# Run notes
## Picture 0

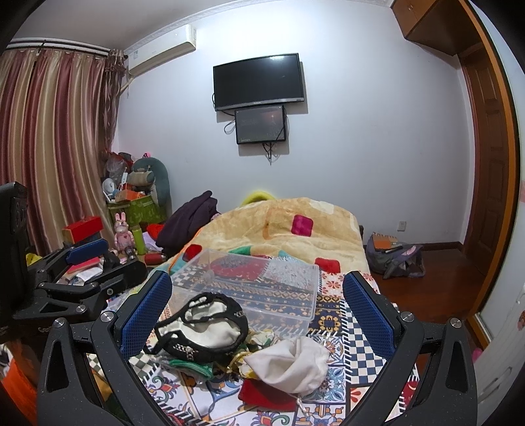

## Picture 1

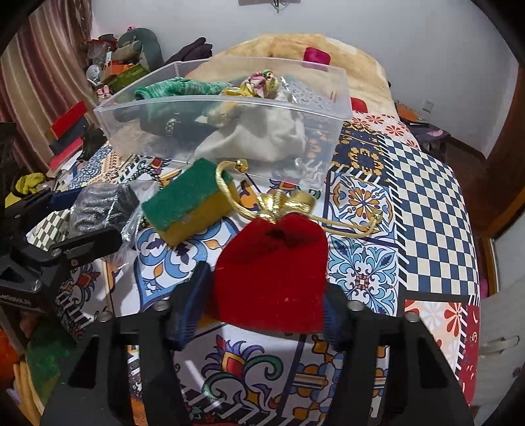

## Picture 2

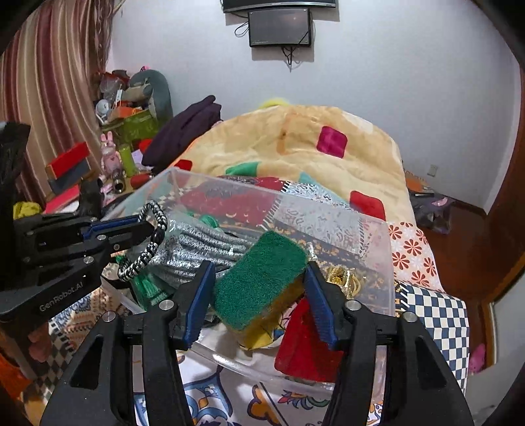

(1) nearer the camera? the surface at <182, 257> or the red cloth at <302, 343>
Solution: the red cloth at <302, 343>
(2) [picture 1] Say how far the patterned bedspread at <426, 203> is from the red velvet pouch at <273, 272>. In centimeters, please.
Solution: I'd say 18.0 centimeters.
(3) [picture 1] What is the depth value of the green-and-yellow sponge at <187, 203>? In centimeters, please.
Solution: 12.6 centimeters.
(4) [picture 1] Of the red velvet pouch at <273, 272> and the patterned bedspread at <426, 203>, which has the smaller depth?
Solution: The nearer one is the red velvet pouch.
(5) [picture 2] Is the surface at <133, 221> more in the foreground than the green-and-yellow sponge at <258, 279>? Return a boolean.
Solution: false
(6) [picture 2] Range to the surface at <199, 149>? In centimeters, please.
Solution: Approximately 62.5 centimeters.
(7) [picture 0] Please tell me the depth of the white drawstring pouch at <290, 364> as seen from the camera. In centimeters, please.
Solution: Depth: 18.9 centimeters.
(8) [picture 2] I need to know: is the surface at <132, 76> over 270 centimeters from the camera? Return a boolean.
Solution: false
